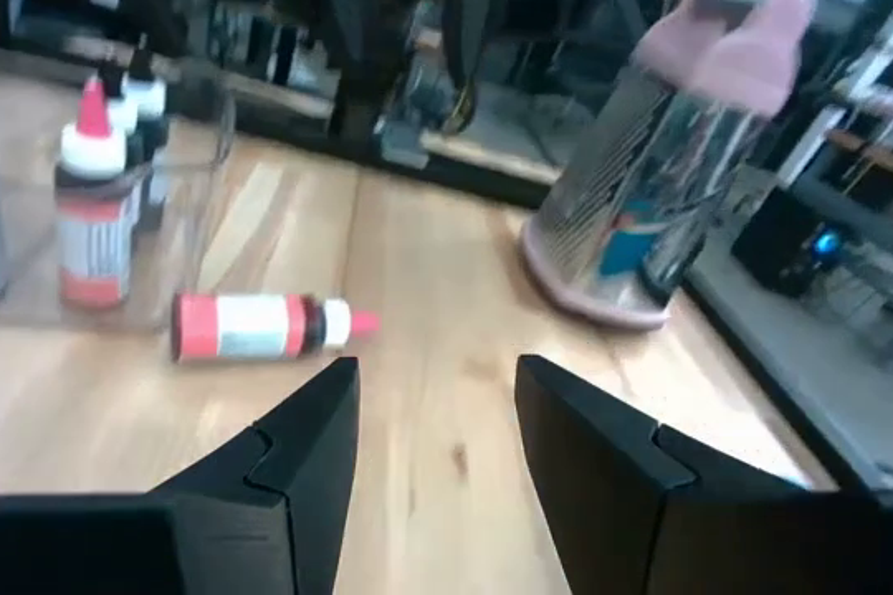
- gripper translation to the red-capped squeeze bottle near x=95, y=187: 14.5 centimetres to the left / 1.7 centimetres up / 14.0 centimetres forward
